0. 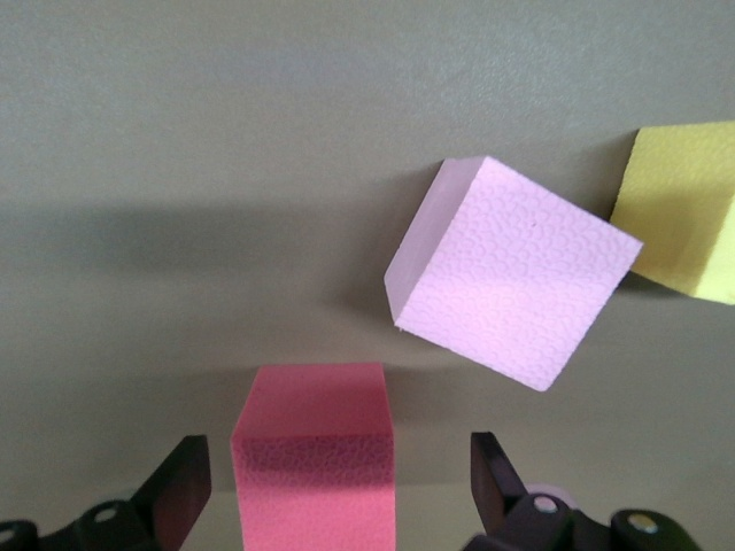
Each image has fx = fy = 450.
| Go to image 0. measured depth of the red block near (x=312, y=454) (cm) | 16 |
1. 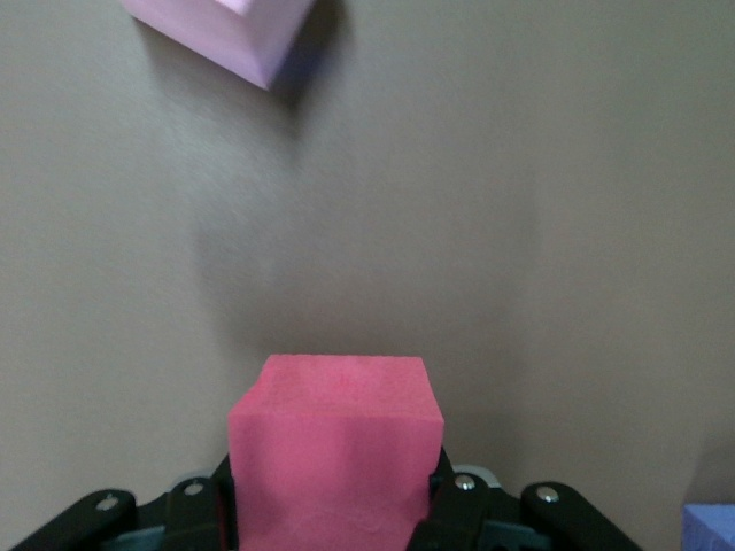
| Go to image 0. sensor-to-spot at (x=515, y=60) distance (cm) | 18 |
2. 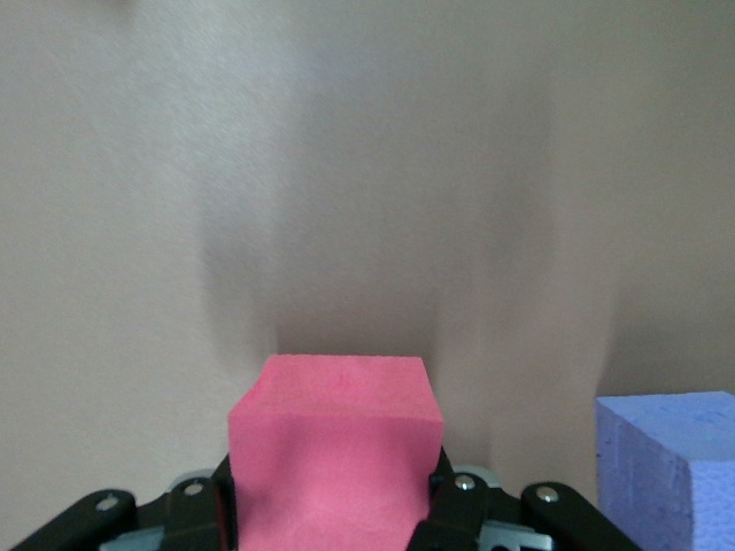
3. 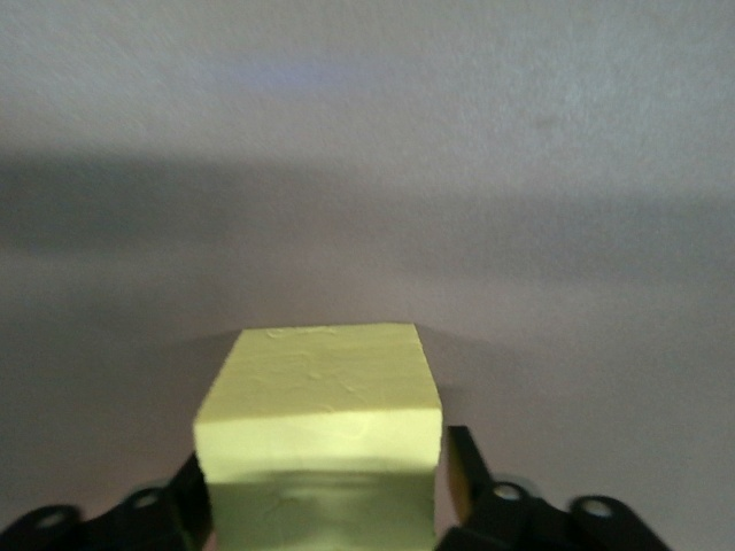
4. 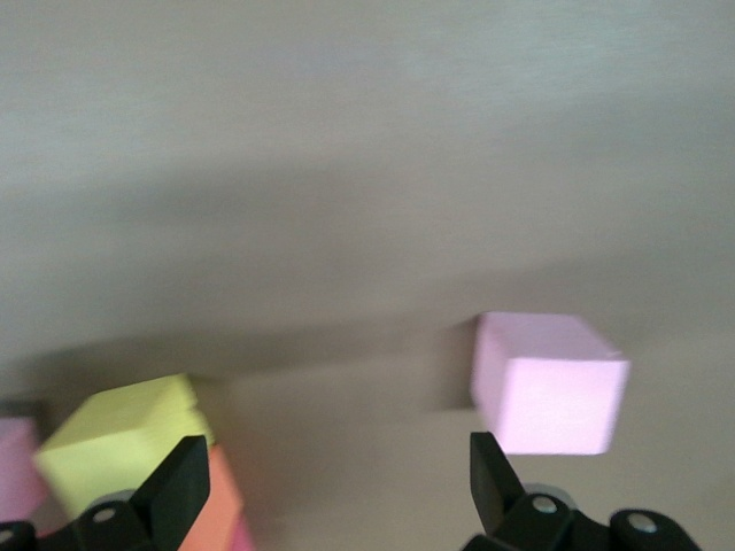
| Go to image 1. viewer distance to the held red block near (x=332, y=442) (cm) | 12 |
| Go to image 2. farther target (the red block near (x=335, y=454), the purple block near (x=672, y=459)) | purple block |
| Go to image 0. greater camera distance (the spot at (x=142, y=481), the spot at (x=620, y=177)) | spot at (x=142, y=481) |
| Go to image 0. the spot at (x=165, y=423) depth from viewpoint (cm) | 22 |
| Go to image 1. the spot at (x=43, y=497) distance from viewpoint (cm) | 18 |
